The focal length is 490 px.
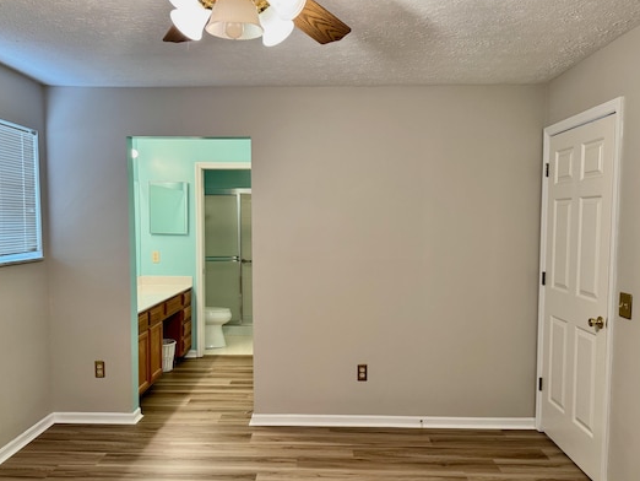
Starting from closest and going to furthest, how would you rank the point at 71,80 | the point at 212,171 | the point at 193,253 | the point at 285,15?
the point at 285,15 → the point at 71,80 → the point at 193,253 → the point at 212,171

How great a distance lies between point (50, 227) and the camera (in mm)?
3432

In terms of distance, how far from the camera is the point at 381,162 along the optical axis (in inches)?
135

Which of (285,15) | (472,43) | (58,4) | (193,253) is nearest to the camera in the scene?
(285,15)

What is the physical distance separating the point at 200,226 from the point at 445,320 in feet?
9.06

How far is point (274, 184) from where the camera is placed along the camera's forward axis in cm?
345

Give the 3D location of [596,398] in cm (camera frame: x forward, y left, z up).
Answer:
(270, -151, -86)

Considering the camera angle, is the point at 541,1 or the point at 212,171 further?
the point at 212,171

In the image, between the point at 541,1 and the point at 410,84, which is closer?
the point at 541,1

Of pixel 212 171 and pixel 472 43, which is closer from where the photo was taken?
pixel 472 43

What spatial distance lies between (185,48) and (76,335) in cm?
215

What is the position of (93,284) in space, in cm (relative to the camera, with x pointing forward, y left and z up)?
(346, 161, -31)

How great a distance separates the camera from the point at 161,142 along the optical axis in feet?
16.8

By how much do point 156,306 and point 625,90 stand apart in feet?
11.7

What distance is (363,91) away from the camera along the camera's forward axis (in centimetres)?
342

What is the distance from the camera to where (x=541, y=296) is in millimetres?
3398

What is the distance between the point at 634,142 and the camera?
2.43m

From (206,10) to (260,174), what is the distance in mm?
1879

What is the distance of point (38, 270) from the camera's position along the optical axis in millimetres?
3328

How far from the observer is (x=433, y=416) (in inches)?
138

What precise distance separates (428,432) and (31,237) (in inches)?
119

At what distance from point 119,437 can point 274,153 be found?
2203mm

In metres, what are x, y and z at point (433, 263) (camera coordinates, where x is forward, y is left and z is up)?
(3.46, -0.79, -0.16)
